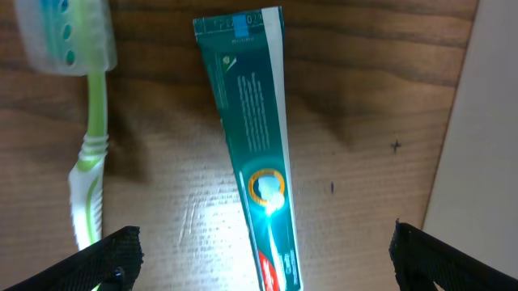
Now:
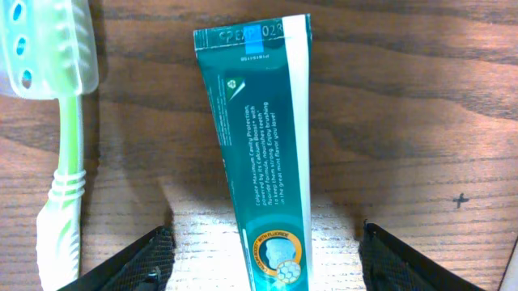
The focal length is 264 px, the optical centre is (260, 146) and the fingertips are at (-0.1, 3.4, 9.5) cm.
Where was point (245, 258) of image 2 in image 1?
[241, 196]
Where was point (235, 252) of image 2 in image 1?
[230, 198]
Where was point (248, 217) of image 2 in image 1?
[243, 161]
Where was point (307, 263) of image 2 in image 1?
[288, 193]
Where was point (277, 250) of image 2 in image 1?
[266, 185]
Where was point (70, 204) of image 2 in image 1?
[96, 163]
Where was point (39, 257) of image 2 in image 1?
[71, 210]
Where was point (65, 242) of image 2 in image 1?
[92, 196]
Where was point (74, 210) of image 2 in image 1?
[100, 168]
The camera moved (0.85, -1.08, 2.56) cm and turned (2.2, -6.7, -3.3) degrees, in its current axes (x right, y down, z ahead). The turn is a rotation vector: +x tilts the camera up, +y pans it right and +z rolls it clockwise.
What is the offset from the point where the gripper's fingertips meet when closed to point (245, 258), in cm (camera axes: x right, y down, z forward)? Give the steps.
Match in image 1: (241, 196)
Lens distortion: small
Corrected for the turn = (241, 196) rotated by (-2.2, 6.7, 3.3) degrees = (269, 206)
Shift in y = 206 - 258 = -52 px
Pixels from centre = 206 - 146 = 60 px
Depth = (focal length * move down - pixels from centre * move ahead) / shift = (264 * (-1.08) - 60 * 2.56) / (-52) = (-285.12 - 153.6) / (-52) = -438.72 / (-52) = 8.4 cm
Right of the camera = (x - centre x) * depth / focal length = (245 - 260) * 8.4 / 264 = -0.5 cm
Down from the camera = (y - centre y) * depth / focal length = (258 - 146) * 8.4 / 264 = 3.6 cm
Offset = (right, down, depth) - fingertips = (-0.5, 3.6, 8.4) - (-0.1, 3.4, 9.5) = (-0.4, 0.2, -1.1) cm
Between the fingers? yes
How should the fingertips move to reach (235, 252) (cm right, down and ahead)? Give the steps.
Match in image 1: (230, 198)
Lens distortion: small
Corrected for the turn = (230, 198) rotated by (-2.2, 6.7, 3.3) degrees = (258, 207)
Shift in y = 207 - 252 = -45 px
Pixels from centre = 207 - 146 = 61 px
Depth = (focal length * move down - pixels from centre * move ahead) / shift = (264 * (-1.08) - 61 * 2.56) / (-45) = (-285.12 - 156.16) / (-45) = -441.28 / (-45) = 9.8 cm
Right of the camera = (x - centre x) * depth / focal length = (235 - 260) * 9.8 / 264 = -0.9 cm
Down from the camera = (y - centre y) * depth / focal length = (252 - 146) * 9.8 / 264 = 3.9 cm
Offset = (right, down, depth) - fingertips = (-0.9, 3.9, 9.8) - (-0.1, 3.4, 9.5) = (-0.8, 0.5, 0.3) cm
Between the fingers? yes
